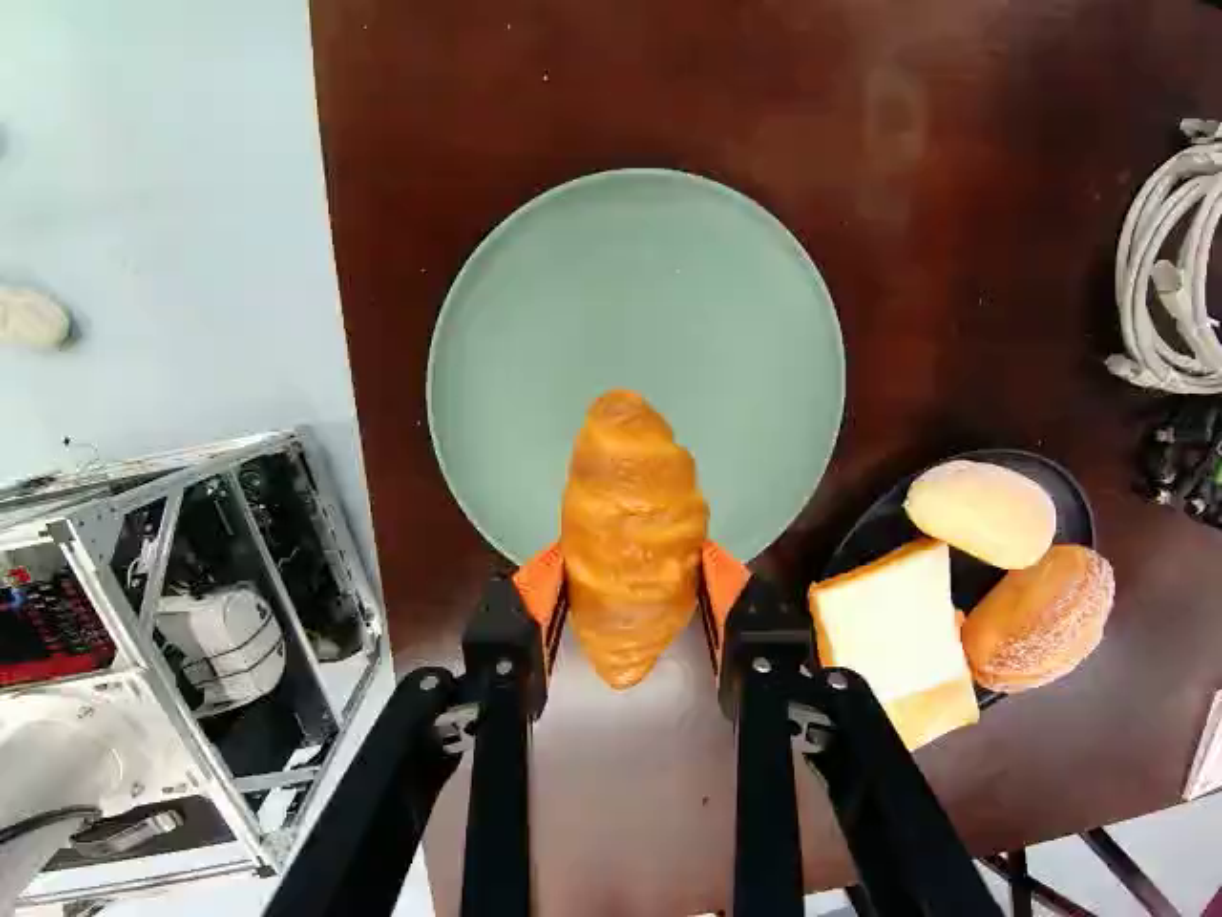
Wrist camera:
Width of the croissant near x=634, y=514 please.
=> 5.1 cm
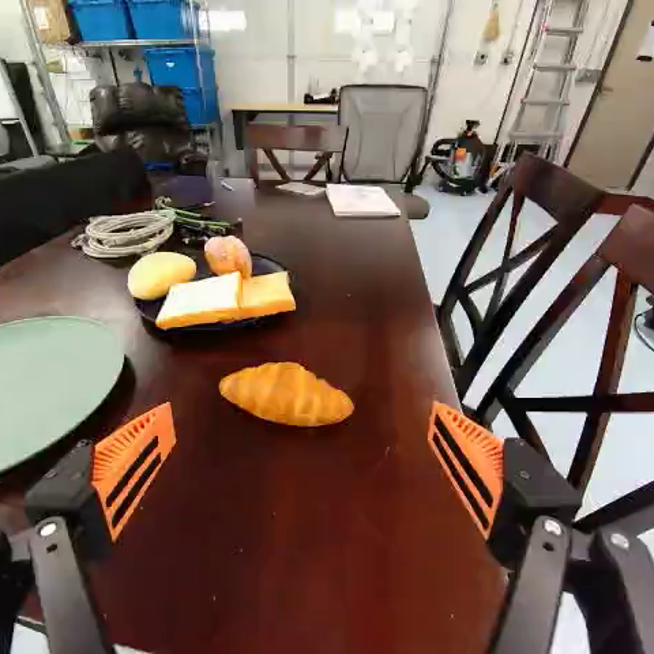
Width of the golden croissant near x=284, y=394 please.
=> 6.2 cm
